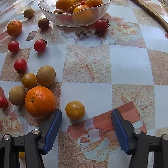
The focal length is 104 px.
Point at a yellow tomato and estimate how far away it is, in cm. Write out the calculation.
Position in the image: (75, 108)
Edge pixels: (67, 102), (82, 117)
Size in the image = sqrt((82 - 67)^2 + (117 - 102)^2) = 21 px
Actual size ≈ 2.3 cm
Depth = focal length * actual size / size in the image = 104 * 2.3 / 21 = 11.4 cm
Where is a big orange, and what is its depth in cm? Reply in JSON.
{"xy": [40, 99], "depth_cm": 10.1}
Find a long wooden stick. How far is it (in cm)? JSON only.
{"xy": [148, 10], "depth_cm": 16.3}
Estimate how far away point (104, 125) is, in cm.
12.0
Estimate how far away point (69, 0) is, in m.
0.15
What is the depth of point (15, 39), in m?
0.17
